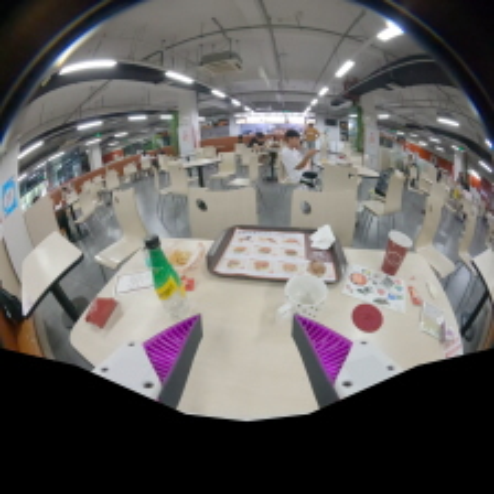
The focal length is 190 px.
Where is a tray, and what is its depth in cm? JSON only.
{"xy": [274, 252], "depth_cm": 64.1}
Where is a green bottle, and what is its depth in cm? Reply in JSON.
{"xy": [159, 270], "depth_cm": 35.0}
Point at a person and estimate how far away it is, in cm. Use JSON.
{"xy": [290, 155], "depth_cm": 238.1}
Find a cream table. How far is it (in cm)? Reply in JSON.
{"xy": [248, 309], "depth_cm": 45.6}
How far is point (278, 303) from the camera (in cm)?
46.6
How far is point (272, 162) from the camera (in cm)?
417.9
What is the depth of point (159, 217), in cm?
292.4
